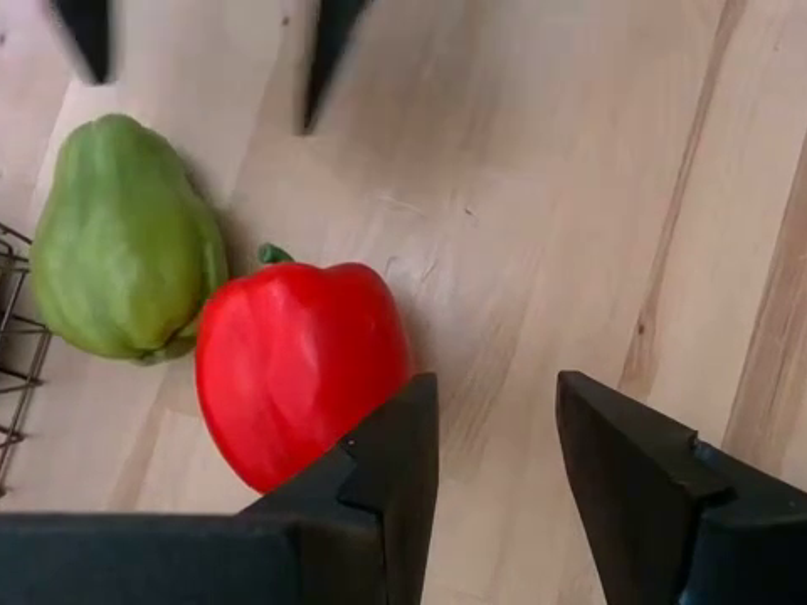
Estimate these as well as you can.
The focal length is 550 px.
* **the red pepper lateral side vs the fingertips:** Left
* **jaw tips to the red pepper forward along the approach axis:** 2 inches
